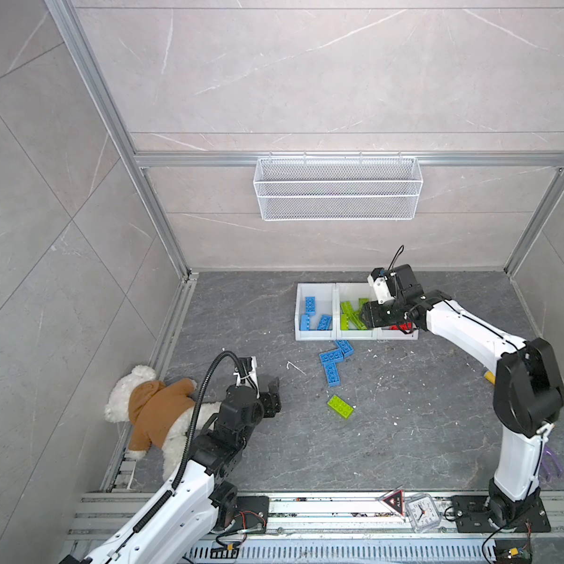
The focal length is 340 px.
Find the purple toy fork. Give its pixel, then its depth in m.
(557, 471), 0.809 m
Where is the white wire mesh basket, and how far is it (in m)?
(390, 193), 0.900 m
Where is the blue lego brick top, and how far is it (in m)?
(347, 348), 1.005 m
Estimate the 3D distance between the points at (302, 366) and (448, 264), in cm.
66.8
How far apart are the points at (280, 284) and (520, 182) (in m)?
0.811
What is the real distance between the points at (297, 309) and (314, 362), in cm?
16.3
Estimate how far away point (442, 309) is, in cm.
65.2
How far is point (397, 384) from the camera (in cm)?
95.6
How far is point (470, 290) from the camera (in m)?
1.185
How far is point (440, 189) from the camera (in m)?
1.030
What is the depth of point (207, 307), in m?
1.134
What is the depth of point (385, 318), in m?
0.828
